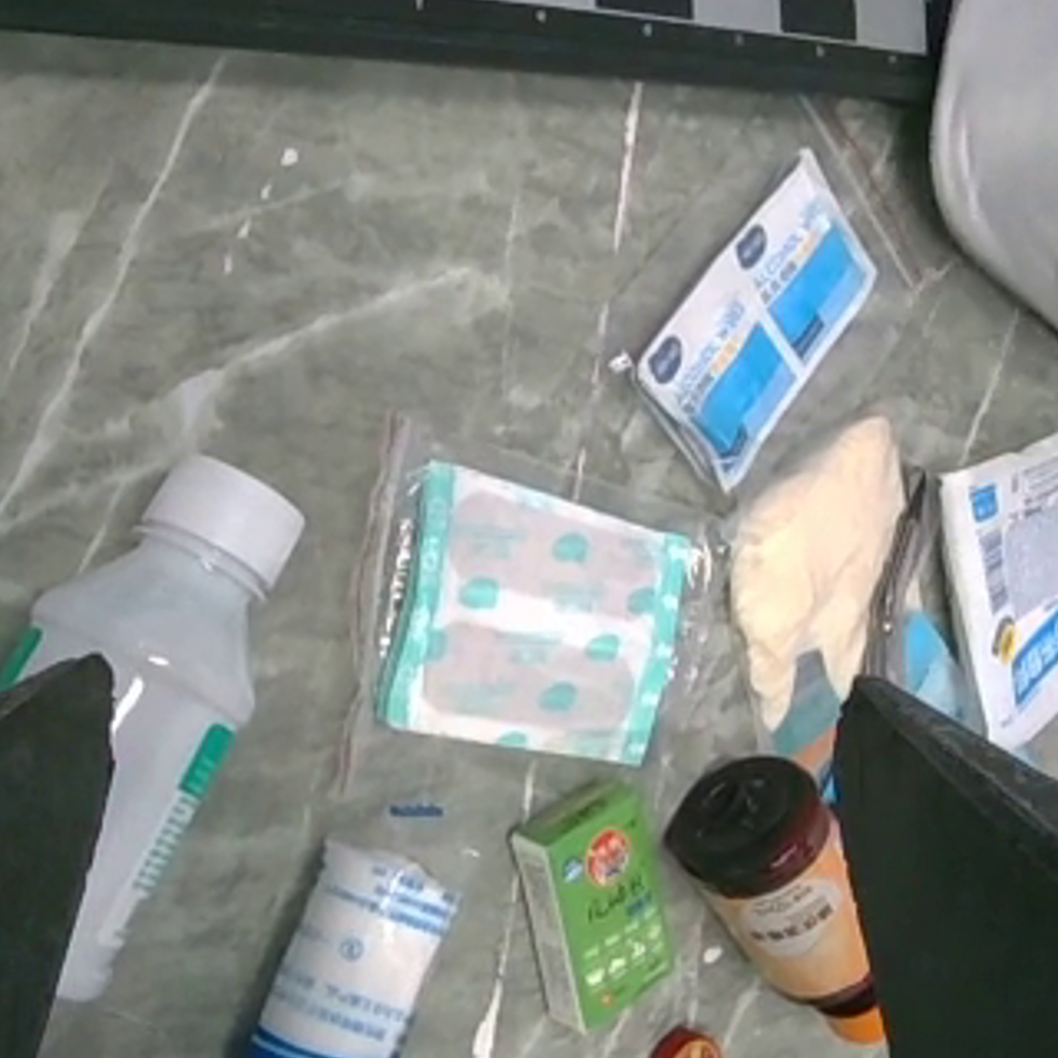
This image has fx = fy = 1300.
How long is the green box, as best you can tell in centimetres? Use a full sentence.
Measured end to end, the green box is approximately 6.2 cm.
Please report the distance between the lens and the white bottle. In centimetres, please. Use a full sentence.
As far as I can tell, the white bottle is 23.9 cm from the camera.
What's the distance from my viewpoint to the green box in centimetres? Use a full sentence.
In camera coordinates, the green box has a depth of 34.0 cm.
